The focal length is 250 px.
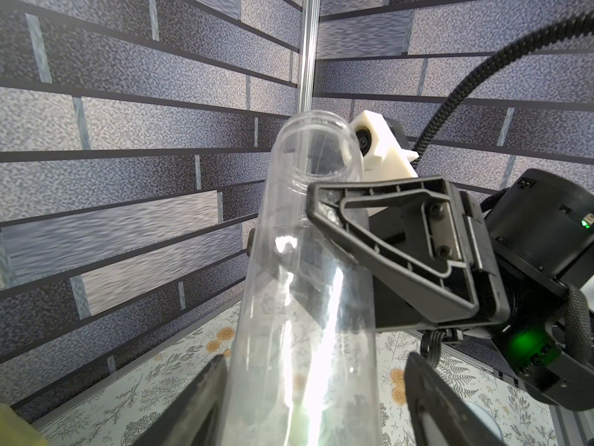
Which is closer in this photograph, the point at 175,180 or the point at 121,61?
the point at 121,61

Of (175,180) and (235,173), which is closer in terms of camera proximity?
(175,180)

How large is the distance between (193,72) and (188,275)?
1.355 ft

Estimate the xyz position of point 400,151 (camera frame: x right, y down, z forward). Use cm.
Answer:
(7.4, -4.7, 17.3)

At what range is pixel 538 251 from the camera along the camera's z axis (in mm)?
146

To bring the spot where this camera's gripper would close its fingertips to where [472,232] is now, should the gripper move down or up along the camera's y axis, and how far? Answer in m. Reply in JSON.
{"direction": "up", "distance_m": 0.046}

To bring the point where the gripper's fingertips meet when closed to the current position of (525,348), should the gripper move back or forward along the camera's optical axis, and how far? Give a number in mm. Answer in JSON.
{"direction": "forward", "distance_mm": 57}

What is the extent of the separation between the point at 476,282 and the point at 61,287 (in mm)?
565

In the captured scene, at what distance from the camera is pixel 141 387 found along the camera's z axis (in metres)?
0.48

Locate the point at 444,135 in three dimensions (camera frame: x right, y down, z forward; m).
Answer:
(0.343, -0.188, 0.554)

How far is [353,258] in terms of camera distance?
103 mm

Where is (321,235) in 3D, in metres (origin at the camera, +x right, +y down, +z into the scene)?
(0.011, 0.005, 0.106)

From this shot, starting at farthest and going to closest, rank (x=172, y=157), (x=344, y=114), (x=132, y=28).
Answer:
(x=344, y=114)
(x=172, y=157)
(x=132, y=28)

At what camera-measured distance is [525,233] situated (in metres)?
0.15

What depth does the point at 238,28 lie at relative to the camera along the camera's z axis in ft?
1.82

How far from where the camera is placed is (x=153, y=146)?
0.48m

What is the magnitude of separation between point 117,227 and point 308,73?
599 millimetres

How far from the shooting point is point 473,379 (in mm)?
523

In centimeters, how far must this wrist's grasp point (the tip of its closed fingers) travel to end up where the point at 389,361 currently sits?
55.9

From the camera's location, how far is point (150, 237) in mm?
525

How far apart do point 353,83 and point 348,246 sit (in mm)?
680

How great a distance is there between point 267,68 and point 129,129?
361mm

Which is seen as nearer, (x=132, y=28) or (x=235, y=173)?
(x=132, y=28)

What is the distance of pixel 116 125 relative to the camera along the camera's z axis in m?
0.43

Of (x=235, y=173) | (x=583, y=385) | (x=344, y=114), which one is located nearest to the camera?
(x=583, y=385)

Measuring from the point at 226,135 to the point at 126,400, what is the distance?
520 millimetres

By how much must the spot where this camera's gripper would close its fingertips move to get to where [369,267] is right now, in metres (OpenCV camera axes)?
(0.023, -0.033, 0.005)
